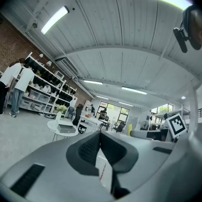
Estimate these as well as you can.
Tell me the distance between the camera and point x=49, y=84. Report lengths in meters. Number only. Answer: 2.0
does the camera sit more than 1 m from point x=60, y=89 Answer: Yes
What's the camera's distance to point x=104, y=83 (meters)? Number only. Answer: 3.2
Point x=58, y=109 is how far from the camera (meters)? Number only. Answer: 0.8
